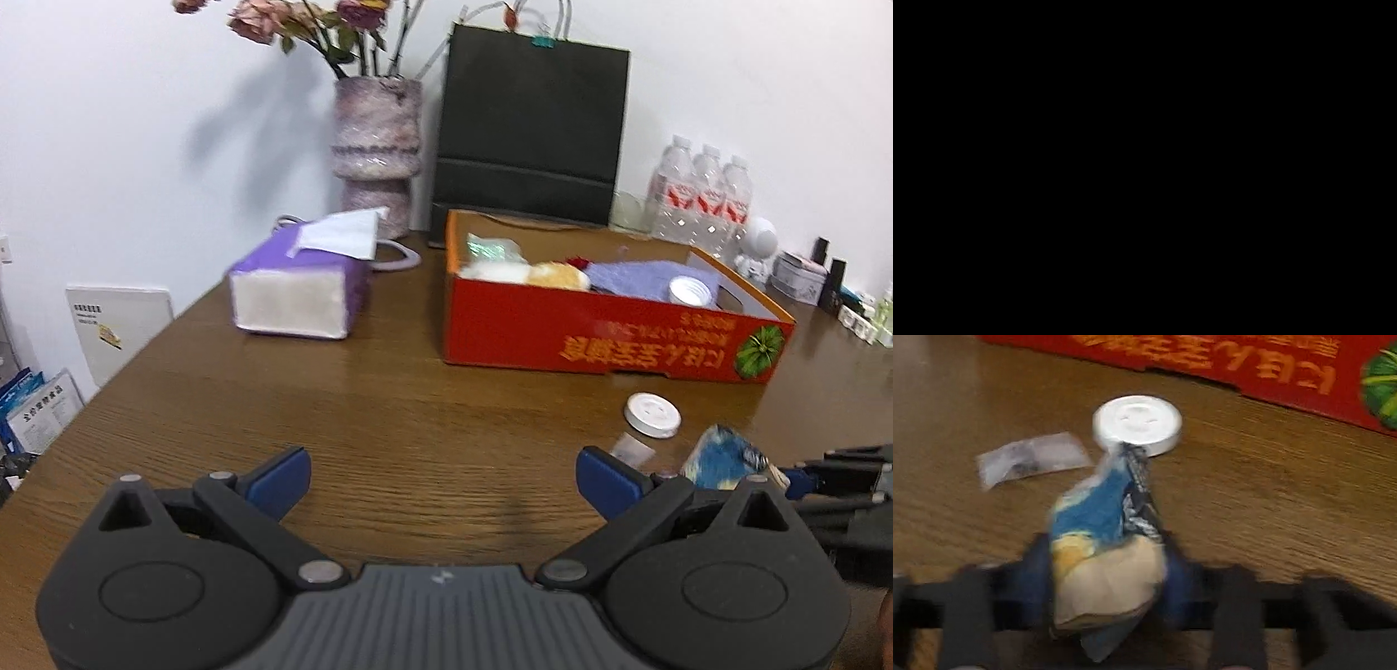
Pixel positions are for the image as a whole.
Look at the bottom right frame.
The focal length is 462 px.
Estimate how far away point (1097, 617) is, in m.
0.111
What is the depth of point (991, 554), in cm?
17.5
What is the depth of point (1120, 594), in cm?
11.1
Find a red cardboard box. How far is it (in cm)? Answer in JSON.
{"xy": [1213, 342], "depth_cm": 24.3}
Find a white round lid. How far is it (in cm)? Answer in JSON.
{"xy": [1137, 424], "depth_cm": 22.5}
